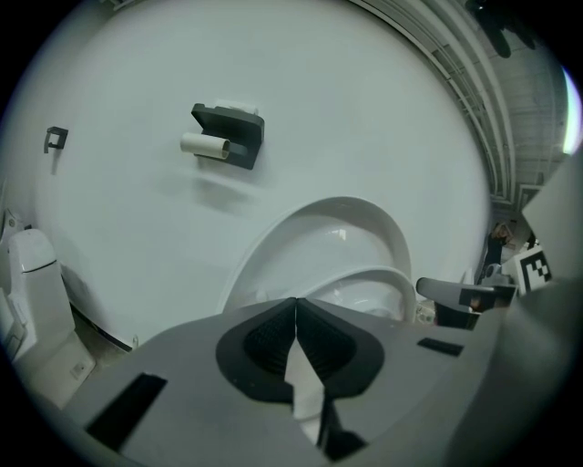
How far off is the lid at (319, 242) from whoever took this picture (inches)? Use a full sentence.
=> The distance between the lens and the lid at (319, 242) is 8in.
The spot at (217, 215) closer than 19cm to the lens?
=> Nope.
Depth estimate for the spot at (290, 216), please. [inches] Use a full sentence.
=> The spot at (290, 216) has a depth from the camera of 6in.
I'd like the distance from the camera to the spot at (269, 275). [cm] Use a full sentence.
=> Relative to the camera, the spot at (269, 275) sits at a depth of 17cm.
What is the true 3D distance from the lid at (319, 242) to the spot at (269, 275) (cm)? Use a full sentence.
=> distance from the lid at (319, 242) to the spot at (269, 275) is roughly 8cm
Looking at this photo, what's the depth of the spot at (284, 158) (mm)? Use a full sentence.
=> The distance from the camera to the spot at (284, 158) is 339mm.
